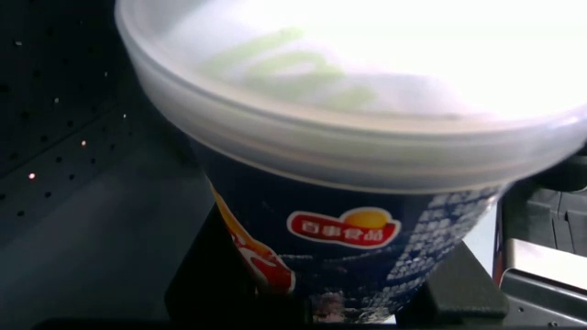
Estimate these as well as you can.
**How much further from the lens than point (520, 258) is point (575, 194)? Answer in a sentence.**
Point (575, 194) is farther from the camera than point (520, 258) by 6.0 centimetres.

**How much further from the lens than point (174, 163) is point (557, 192)? Answer in a sentence.**
Point (557, 192) is farther from the camera than point (174, 163) by 10.2 centimetres.

**Measure point (573, 176) to point (520, 299), straight line. Answer in a sentence.**
As the crow flies, point (573, 176) to point (520, 299) is 18.7 centimetres.

**How far back from the lens is point (573, 176)? Answer in a sentence.**
Relative to the camera, point (573, 176) sits at a depth of 40.6 centimetres.

